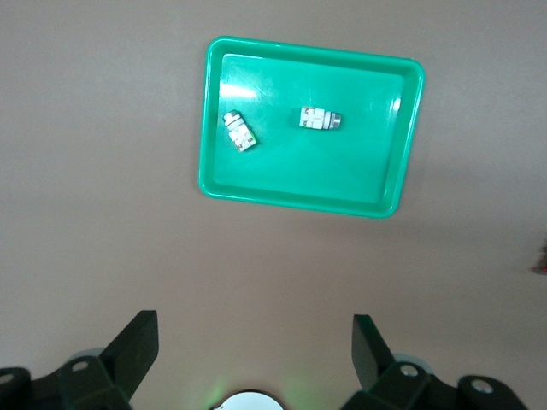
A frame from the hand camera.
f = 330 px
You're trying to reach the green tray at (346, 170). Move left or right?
right

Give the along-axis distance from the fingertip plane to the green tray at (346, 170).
41.2 cm

